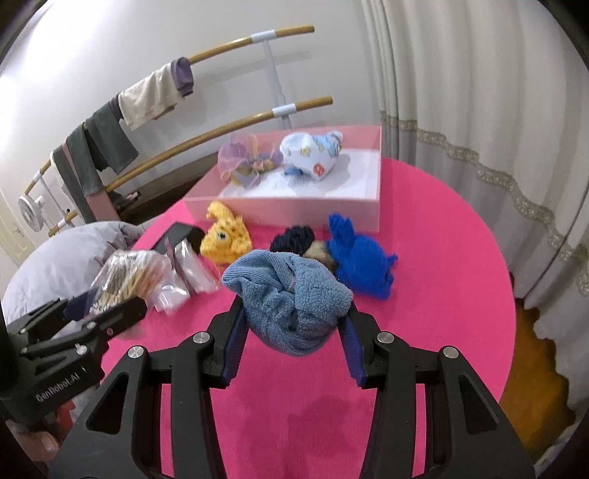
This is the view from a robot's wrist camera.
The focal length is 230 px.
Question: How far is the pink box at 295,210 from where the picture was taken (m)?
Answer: 0.26

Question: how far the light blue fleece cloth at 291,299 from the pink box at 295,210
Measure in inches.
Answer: 7

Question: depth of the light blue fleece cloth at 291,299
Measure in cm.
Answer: 10

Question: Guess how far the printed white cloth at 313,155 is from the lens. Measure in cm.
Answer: 30

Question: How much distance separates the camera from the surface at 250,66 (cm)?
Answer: 114

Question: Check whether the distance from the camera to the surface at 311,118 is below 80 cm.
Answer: no

